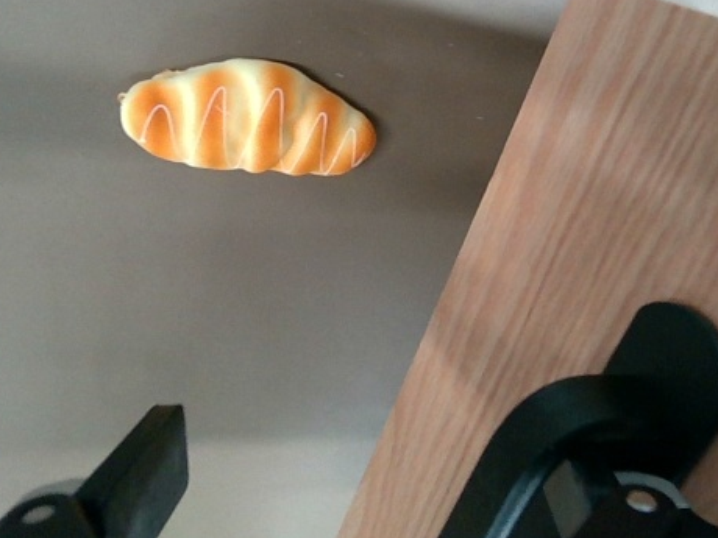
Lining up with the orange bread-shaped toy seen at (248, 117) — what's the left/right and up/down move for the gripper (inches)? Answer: Approximately 2.6 inches left and 2.5 inches up.
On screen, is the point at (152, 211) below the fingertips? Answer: No.
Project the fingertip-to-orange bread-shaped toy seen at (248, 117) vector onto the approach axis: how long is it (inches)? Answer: 6.2 inches in the pointing direction.
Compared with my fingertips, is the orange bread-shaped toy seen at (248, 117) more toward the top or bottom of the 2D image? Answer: The orange bread-shaped toy seen at (248, 117) is closer to the top edge than the fingertips.
